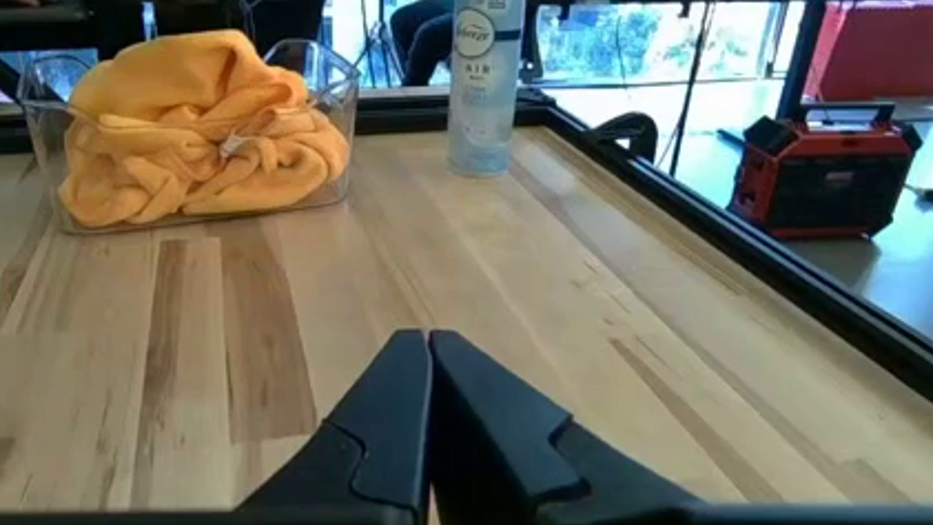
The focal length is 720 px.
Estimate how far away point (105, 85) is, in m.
0.510
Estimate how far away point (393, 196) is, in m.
0.623
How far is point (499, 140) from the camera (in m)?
0.653
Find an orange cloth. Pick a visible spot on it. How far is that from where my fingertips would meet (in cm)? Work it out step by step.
Where the fingertips would meet: at (435, 362), depth ≈ 10.9 cm
Orange cloth: at (202, 138), depth ≈ 51.6 cm
Forward = object depth − fingertip depth = 51.6 − 10.9 = 40.7 cm
Right of the fingertips ≈ -12.7 cm
Down from the fingertips ≈ -9.1 cm
Distance = √(forward² + right² + down²) = √(40.7² + (-12.7)² + (-9.1)²) = 43.6 cm
